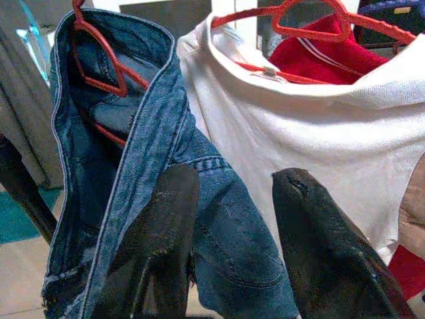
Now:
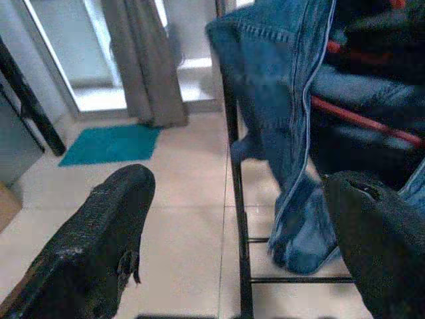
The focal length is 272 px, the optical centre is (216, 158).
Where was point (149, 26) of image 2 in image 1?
[19, 74]
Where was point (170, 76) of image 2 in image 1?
hidden
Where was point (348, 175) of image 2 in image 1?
on the gripper
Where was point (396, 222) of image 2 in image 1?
on the gripper
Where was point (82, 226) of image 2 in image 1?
on the gripper
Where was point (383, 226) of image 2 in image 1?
on the gripper
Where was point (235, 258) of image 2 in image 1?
out of view
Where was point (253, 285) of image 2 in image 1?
out of view
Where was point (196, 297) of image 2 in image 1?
out of view
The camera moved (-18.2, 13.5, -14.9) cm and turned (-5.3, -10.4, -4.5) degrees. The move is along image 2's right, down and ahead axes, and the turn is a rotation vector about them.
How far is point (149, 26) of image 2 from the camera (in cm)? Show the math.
Match in image 1: (19, 74)
Lens distortion: small
Corrected for the turn = (19, 74) rotated by (5.3, 10.4, 4.5) degrees = (88, 43)
Disparity in x = 88 - 149 = -61 px
Pixels from centre = 88 - 216 = -128 px
Depth = (focal length * move right - pixels from centre * move ahead) / disparity = (272 * (-18.2) - (-128) * (-14.9)) / (-61) = (-4950.4 - 1907.2) / (-61) = -6857.6 / (-61) = 112.4 cm
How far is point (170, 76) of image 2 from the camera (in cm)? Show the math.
Match in image 1: hidden, so can't triangulate
Estimated depth ≈ 124.6 cm
